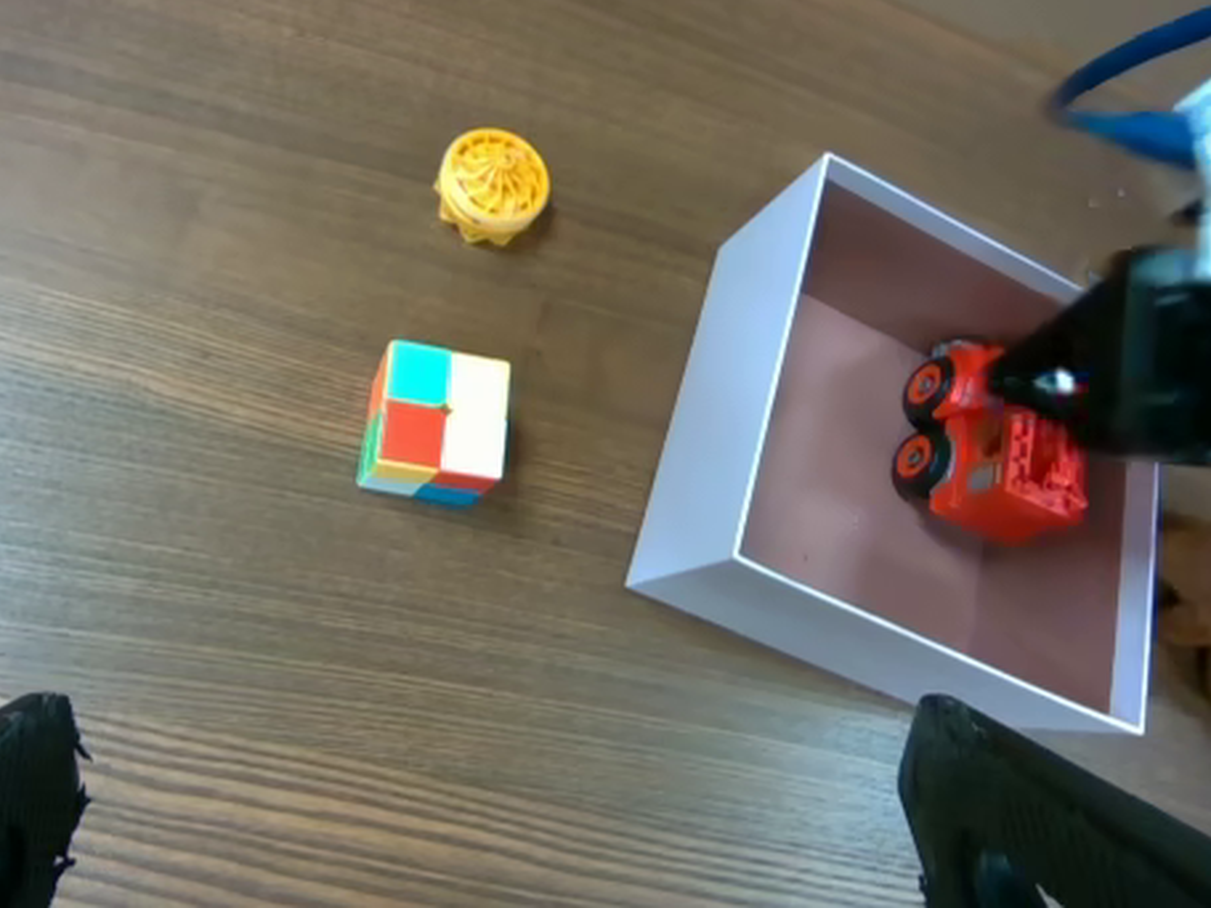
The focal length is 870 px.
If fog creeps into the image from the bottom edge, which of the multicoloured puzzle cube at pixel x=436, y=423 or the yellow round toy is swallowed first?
The multicoloured puzzle cube.
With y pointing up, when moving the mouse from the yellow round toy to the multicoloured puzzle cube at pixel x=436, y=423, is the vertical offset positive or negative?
Negative.
